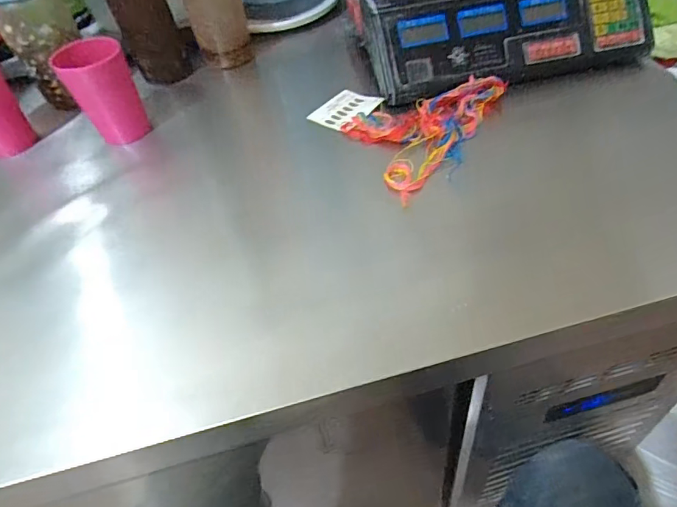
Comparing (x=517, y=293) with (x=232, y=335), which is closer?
(x=517, y=293)

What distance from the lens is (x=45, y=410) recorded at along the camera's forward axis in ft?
2.818

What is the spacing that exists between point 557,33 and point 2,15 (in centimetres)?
63.4

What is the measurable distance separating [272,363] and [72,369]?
36.2 cm

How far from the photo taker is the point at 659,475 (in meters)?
0.803

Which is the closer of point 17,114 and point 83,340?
point 17,114

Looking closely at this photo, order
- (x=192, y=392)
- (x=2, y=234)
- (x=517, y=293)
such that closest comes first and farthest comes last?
(x=2, y=234), (x=517, y=293), (x=192, y=392)

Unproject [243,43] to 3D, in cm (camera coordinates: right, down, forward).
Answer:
(-12.8, -29.0, 68.1)

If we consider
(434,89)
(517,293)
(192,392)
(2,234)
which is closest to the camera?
(434,89)

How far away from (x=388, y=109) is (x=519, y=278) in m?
0.433

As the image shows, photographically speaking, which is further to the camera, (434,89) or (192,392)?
(192,392)

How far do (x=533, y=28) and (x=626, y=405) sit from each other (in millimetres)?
480

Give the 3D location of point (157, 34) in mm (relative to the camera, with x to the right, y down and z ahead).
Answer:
(-229, -281, 645)

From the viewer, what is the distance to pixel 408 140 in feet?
1.714

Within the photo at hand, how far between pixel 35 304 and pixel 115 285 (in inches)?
4.66

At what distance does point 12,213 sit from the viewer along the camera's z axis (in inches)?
29.21

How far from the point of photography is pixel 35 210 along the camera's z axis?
758mm

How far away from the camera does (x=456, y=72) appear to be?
551 millimetres

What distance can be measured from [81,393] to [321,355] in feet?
1.455

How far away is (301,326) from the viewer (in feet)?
3.424

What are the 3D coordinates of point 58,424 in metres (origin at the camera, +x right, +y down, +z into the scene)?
(-0.473, 0.291, 0.871)

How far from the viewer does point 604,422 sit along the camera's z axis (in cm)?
61.3

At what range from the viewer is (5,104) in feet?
1.932
